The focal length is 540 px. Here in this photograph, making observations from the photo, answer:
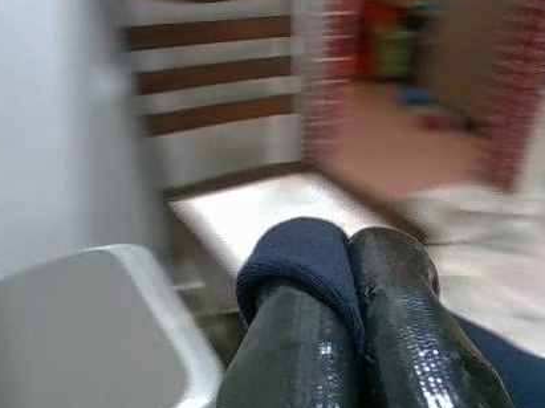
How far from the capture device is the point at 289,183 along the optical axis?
3.477 ft

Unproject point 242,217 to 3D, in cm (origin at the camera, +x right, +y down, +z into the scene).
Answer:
(-5.1, 2.5, 95.3)

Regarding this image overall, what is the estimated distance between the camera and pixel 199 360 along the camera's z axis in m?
0.688

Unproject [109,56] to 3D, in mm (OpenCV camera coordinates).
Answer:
(-288, -262, 995)

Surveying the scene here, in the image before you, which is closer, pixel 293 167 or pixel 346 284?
pixel 346 284

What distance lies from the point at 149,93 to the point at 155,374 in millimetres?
521

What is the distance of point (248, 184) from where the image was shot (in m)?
1.052

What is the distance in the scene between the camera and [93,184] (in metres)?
1.092

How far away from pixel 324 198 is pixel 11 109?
564 millimetres

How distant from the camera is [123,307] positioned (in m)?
0.785

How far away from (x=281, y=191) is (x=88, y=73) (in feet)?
1.324

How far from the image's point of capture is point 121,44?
3.203ft

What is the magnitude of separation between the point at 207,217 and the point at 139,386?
1.166ft

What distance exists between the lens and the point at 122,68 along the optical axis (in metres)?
0.998

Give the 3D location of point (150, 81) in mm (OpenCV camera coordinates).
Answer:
(-214, -216, 985)

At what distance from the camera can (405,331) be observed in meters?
0.062

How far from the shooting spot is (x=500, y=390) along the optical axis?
58 mm

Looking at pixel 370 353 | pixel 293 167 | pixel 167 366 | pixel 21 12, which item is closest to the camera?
pixel 370 353

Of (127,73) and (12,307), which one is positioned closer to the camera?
(12,307)

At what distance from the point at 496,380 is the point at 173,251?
33.34 inches

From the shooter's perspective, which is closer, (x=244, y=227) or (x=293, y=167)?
(x=244, y=227)

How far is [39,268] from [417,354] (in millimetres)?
886

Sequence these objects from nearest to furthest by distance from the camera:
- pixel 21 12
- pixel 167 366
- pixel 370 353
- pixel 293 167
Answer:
pixel 370 353 → pixel 167 366 → pixel 21 12 → pixel 293 167
